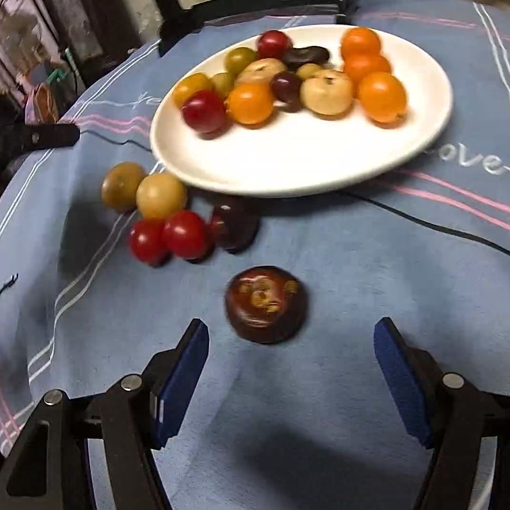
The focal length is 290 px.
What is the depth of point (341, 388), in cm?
13.0
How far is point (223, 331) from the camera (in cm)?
15.7
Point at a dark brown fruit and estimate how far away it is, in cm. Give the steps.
Location: (266, 303)
Edges: (225, 305), (306, 305)
Span in the image = 306 - 225 = 81 px
Physical span ≈ 4.1 cm
Distance = focal length · physical span / span in the image = 290 · 4.1 / 81 = 14.7 cm
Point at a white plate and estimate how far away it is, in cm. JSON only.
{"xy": [298, 154], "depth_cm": 20.5}
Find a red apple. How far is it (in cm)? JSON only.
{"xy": [274, 42], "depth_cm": 24.6}
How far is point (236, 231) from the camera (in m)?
0.17
